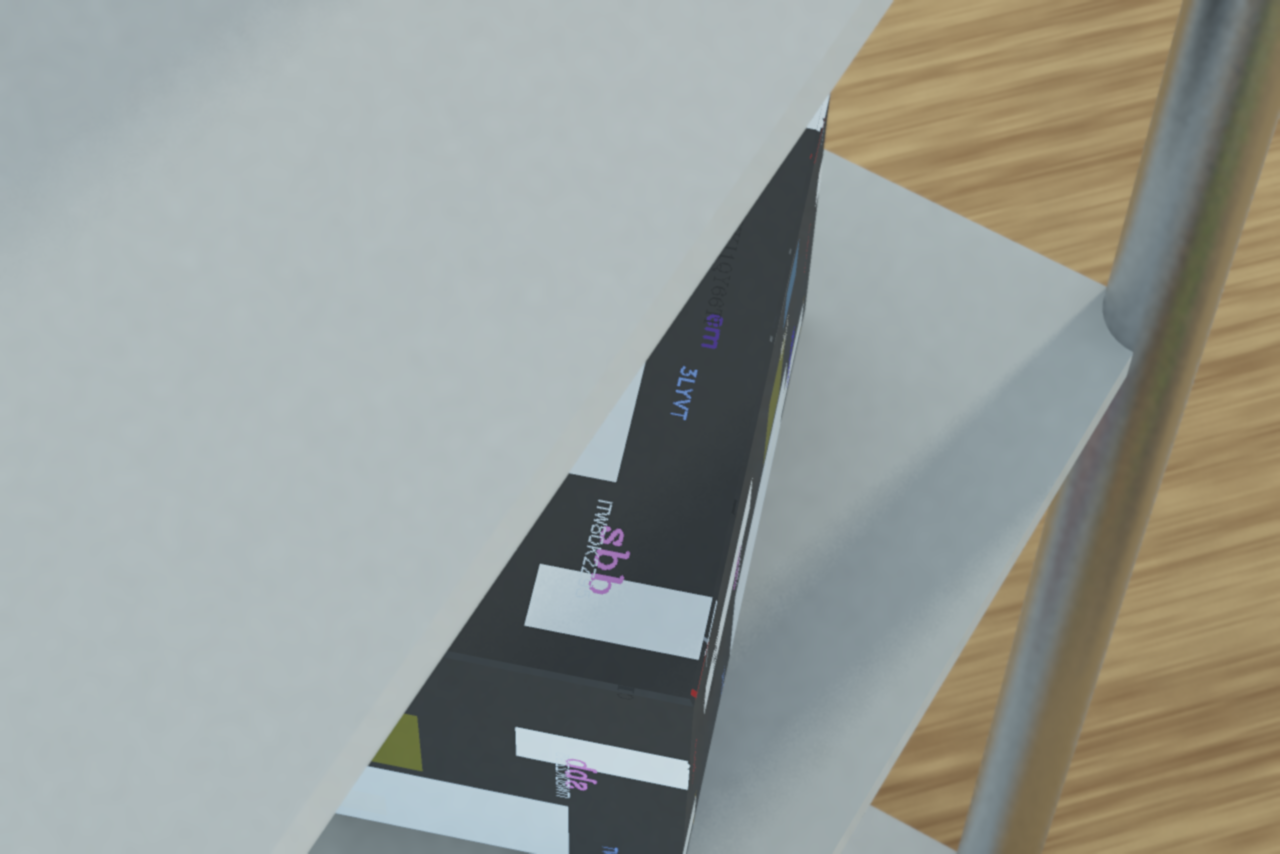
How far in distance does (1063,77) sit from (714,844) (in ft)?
1.58

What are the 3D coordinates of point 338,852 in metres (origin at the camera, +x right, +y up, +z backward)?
(-0.051, -0.072, -0.559)

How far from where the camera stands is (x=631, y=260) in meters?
0.29

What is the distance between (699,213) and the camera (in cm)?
29.3

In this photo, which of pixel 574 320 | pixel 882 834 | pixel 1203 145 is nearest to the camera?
pixel 574 320

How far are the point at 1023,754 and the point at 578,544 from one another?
0.28 metres

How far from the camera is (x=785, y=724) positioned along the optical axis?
572mm

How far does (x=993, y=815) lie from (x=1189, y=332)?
0.753 ft

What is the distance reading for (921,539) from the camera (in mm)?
591

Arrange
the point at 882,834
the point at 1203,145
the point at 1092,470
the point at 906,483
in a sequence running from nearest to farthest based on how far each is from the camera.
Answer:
the point at 1203,145 < the point at 906,483 < the point at 1092,470 < the point at 882,834

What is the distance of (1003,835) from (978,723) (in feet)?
0.26

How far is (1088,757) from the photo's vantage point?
882 millimetres

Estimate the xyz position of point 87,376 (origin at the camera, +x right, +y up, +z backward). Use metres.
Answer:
(-0.048, 0.004, -0.284)

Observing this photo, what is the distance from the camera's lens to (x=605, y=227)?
0.29 m

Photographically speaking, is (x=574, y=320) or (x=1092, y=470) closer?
(x=574, y=320)

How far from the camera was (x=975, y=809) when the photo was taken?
81.3 cm

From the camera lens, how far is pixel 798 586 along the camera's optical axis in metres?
0.58

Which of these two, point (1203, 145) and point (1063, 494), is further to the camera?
point (1063, 494)

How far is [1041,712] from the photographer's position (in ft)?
2.45

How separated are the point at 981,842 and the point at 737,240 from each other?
322mm

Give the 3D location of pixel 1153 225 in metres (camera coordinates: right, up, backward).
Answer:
(0.090, 0.035, -0.577)

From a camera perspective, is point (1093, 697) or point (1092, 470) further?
point (1093, 697)

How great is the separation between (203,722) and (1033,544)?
26.06 inches
